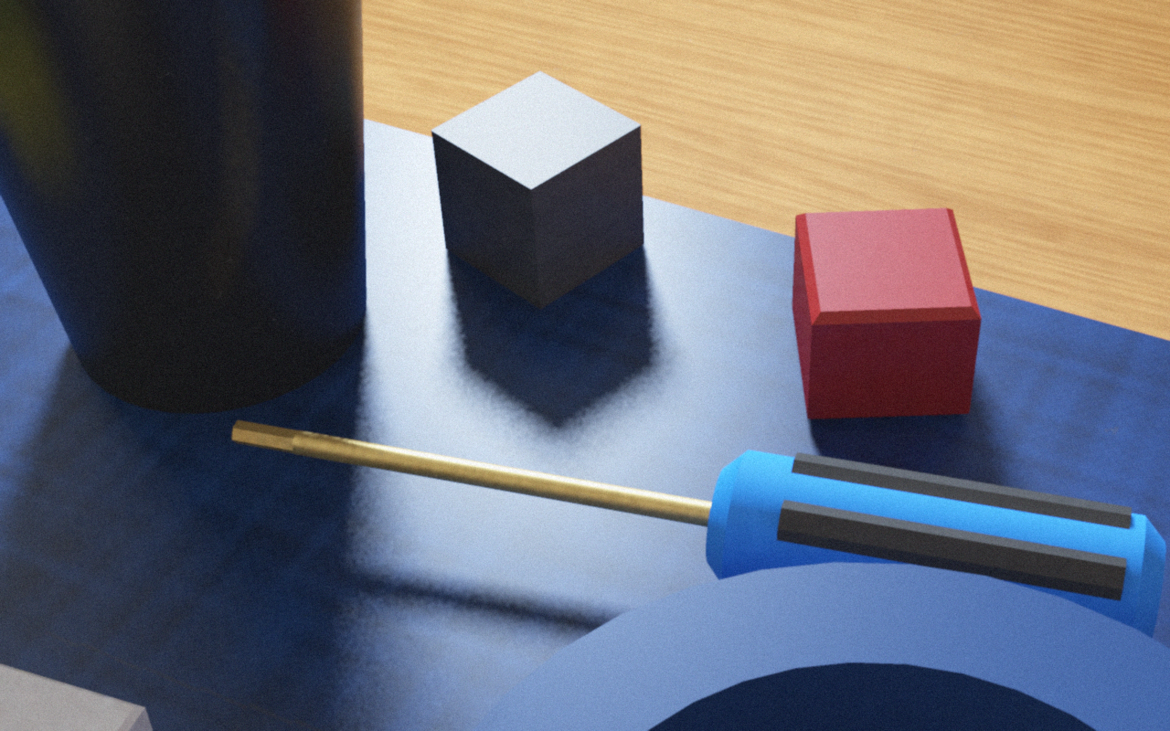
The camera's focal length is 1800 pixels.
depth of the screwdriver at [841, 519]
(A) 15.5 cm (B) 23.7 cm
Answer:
(B)
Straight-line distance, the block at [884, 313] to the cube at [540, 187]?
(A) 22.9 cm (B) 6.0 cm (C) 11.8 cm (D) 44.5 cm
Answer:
(B)
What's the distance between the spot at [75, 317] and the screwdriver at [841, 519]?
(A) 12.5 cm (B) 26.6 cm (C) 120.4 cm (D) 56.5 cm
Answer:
(A)
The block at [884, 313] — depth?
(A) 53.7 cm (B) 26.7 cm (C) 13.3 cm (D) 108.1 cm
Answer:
(B)
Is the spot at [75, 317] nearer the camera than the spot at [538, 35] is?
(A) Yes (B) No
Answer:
(A)
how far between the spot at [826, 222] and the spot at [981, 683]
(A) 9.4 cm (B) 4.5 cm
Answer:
(A)
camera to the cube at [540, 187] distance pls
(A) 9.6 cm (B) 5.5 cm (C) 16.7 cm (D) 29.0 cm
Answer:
(D)
